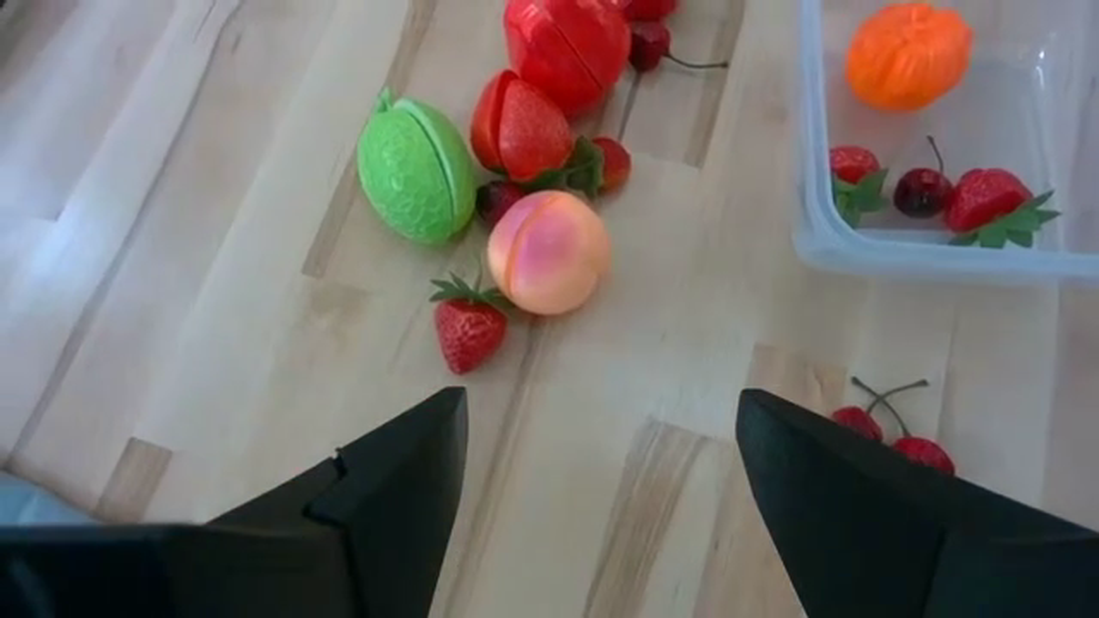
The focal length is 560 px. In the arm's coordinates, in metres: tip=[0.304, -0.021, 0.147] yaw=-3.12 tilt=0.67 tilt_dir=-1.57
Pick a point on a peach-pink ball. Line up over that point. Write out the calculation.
Peach-pink ball: at (546, 241)
Going straight down, the gripper lands at: (573, 459)
Offset right in the image ≈ -0.011 m
Offset up in the image ≈ 0.085 m
Image right, in the arm's axes = (cos(yaw), sin(yaw)) = (cos(-3.12), sin(-3.12)) = (-1.000, -0.022)
Image up, in the arm's axes = (-sin(yaw), cos(yaw)) = (0.022, -1.000)
Move = offset right × image right + offset up × image up = -0.011 × (-1.000, -0.022) + 0.085 × (0.022, -1.000) = (0.013, -0.085) m
New position = tip + move = (0.304, -0.021) + (0.013, -0.085) = (0.317, -0.106) m
Length of the move = √(0.013² + (-0.085)²) = 0.086 m
Lined up to begin with (within 0.02 m)? 0.086 ≥ 0.02, so no
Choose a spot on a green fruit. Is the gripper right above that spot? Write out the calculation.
Green fruit: at (418, 179)
Going straight down, the gripper lands at: (573, 459)
Offset right in the image ≈ -0.068 m
Offset up in the image ≈ 0.113 m
Image right, in the arm's axes = (cos(yaw), sin(yaw)) = (cos(-3.12), sin(-3.12)) = (-1.000, -0.022)
Image up, in the arm's axes = (-sin(yaw), cos(yaw)) = (0.022, -1.000)
Move = offset right × image right + offset up × image up = -0.068 × (-1.000, -0.022) + 0.113 × (0.022, -1.000) = (0.070, -0.112) m
New position = tip + move = (0.304, -0.021) + (0.070, -0.112) = (0.374, -0.133) m
Length of the move = √(0.070² + (-0.112)²) = 0.132 m
Lined up (within 0.02 m)? 0.132 ≥ 0.02, so no
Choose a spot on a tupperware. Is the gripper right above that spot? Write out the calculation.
Tupperware: at (1013, 121)
Going straight down, the gripper lands at: (573, 459)
Offset right in the image ≈ 0.230 m
Offset up in the image ≈ 0.169 m
Image right, in the arm's axes = (cos(yaw), sin(yaw)) = (cos(-3.12), sin(-3.12)) = (-1.000, -0.022)
Image up, in the arm's axes = (-sin(yaw), cos(yaw)) = (0.022, -1.000)
Move = offset right × image right + offset up × image up = 0.230 × (-1.000, -0.022) + 0.169 × (0.022, -1.000) = (-0.226, -0.174) m
New position = tip + move = (0.304, -0.021) + (-0.226, -0.174) = (0.078, -0.195) m
Length of the move = √((-0.226)² + (-0.174)²) = 0.285 m
Lined up (within 0.02 m)? 0.285 ≥ 0.02, so no
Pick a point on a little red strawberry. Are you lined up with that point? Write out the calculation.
Little red strawberry: at (615, 155)
Going straight down, the gripper lands at: (573, 459)
Offset right in the image ≈ 0.021 m
Offset up in the image ≈ 0.141 m
Image right, in the arm's axes = (cos(yaw), sin(yaw)) = (cos(-3.12), sin(-3.12)) = (-1.000, -0.022)
Image up, in the arm's axes = (-sin(yaw), cos(yaw)) = (0.022, -1.000)
Move = offset right × image right + offset up × image up = 0.021 × (-1.000, -0.022) + 0.141 × (0.022, -1.000) = (-0.018, -0.141) m
New position = tip + move = (0.304, -0.021) + (-0.018, -0.141) = (0.286, -0.162) m
Length of the move = √((-0.018)² + (-0.141)²) = 0.142 m
Lined up (within 0.02 m)? 0.142 ≥ 0.02, so no
